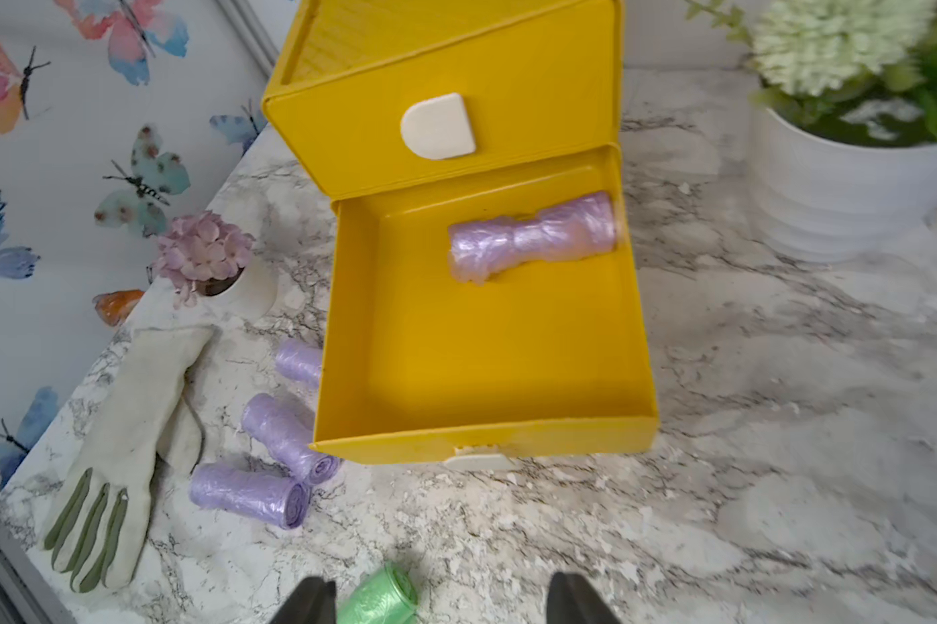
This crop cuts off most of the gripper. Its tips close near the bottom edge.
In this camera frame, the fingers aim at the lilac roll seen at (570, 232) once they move up.
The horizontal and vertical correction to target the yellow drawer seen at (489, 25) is 2.6 cm right and 11.9 cm up.
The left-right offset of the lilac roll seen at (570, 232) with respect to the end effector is 8.6 cm right.
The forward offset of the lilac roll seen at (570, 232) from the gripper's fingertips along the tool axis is 22.0 cm.
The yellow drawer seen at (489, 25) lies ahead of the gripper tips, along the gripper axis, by 18.1 cm.
